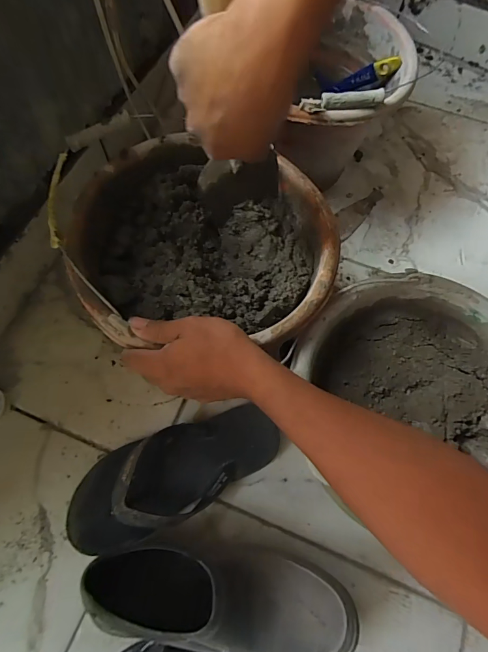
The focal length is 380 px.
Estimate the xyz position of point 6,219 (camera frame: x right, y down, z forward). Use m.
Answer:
(-0.304, -0.136, 0.487)

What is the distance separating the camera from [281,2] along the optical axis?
21.5 cm

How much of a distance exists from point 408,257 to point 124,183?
17.43 inches

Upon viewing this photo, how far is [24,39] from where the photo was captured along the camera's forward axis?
1.398 ft

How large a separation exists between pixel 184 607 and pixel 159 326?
0.26 meters

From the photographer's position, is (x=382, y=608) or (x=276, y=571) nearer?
(x=276, y=571)

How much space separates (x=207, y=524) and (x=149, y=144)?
450 mm

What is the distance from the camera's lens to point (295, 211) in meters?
0.45

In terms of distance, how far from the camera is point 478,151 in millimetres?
705

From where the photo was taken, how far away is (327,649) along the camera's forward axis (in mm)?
350

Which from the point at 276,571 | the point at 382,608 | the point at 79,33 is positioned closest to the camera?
the point at 276,571

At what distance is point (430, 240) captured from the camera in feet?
2.05

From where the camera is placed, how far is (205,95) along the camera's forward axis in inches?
10.86

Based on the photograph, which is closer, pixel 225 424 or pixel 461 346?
pixel 461 346

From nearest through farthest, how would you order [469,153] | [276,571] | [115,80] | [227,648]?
[227,648] < [276,571] < [115,80] < [469,153]

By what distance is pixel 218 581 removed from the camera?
1.206 ft

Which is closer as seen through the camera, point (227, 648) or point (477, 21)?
point (227, 648)

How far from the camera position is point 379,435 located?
0.871 ft

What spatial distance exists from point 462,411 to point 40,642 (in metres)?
0.52

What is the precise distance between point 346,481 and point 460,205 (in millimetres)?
591

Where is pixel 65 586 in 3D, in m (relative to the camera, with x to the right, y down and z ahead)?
(-0.203, 0.297, 0.433)

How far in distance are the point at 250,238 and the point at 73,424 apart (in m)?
0.34

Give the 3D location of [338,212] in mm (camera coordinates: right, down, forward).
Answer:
(161, -193, 649)
